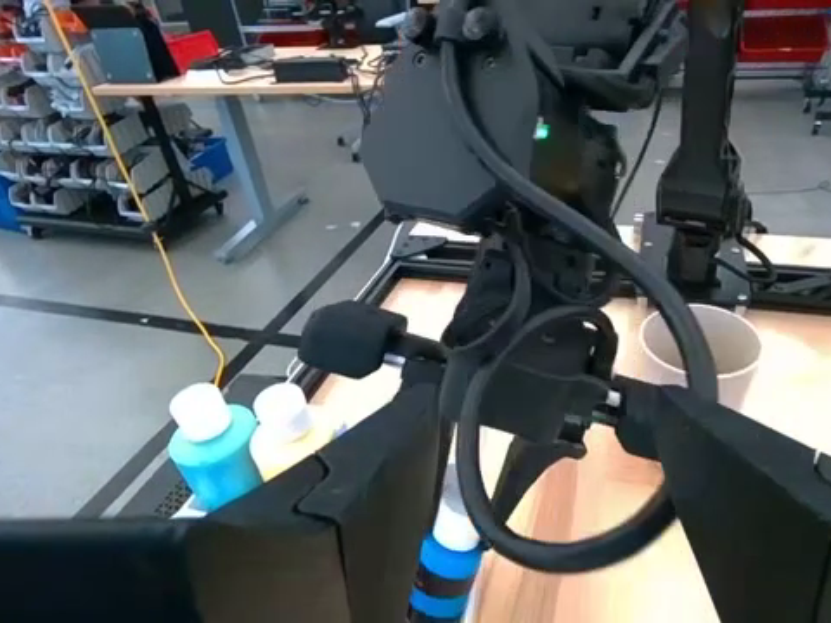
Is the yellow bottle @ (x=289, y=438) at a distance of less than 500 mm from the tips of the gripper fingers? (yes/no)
yes

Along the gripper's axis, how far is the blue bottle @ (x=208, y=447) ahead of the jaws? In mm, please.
178 mm

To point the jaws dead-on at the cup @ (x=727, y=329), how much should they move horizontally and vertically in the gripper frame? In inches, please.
right by 6.3 in, then down by 3.8 in

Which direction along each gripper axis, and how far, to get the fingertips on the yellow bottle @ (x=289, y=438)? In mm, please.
left by 128 mm, then down by 116 mm, then forward by 174 mm

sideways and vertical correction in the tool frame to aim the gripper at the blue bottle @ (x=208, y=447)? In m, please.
left by 0.178 m, then down by 0.124 m

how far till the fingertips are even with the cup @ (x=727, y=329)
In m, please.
0.295 m

